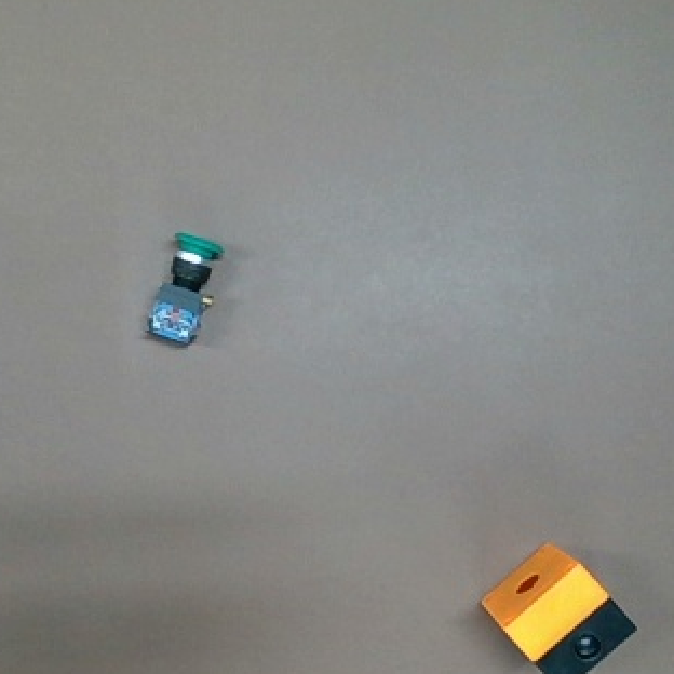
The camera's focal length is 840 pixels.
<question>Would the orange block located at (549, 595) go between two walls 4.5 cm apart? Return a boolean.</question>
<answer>false</answer>
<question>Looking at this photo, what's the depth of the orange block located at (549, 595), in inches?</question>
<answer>23.1</answer>
